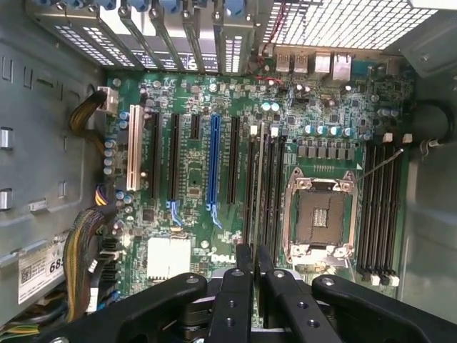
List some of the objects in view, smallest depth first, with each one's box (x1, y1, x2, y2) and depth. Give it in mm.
multicolored cable bundle: [64, 204, 117, 322], 216 mm
multicolored cable bundle: [69, 91, 107, 154], 223 mm
multicolored cable bundle: [0, 324, 39, 342], 228 mm
black cable: [7, 300, 67, 327], 233 mm
black cable: [416, 99, 456, 144], 250 mm
multicolored cable bundle: [94, 185, 109, 206], 259 mm
black cable: [90, 254, 114, 288], 275 mm
green motherboard: [105, 61, 414, 297], 294 mm

